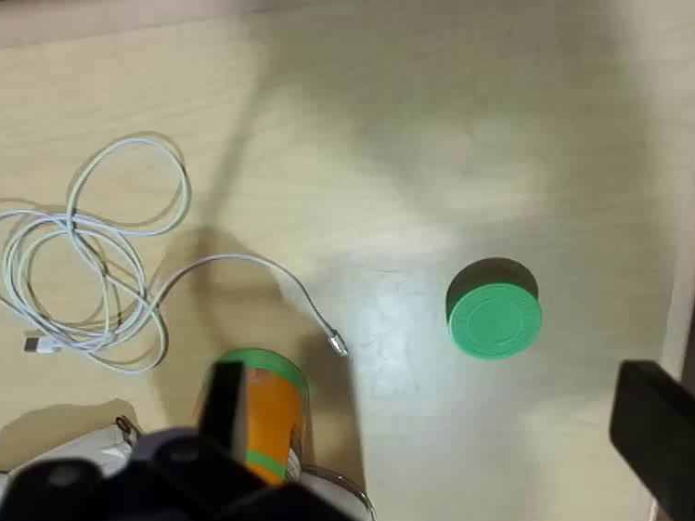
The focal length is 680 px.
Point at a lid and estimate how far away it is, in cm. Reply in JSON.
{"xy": [496, 320], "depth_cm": 51.6}
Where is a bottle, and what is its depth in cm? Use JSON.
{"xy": [274, 413], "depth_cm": 50.3}
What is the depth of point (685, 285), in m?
0.513
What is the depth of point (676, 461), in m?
0.134
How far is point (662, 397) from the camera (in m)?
0.139
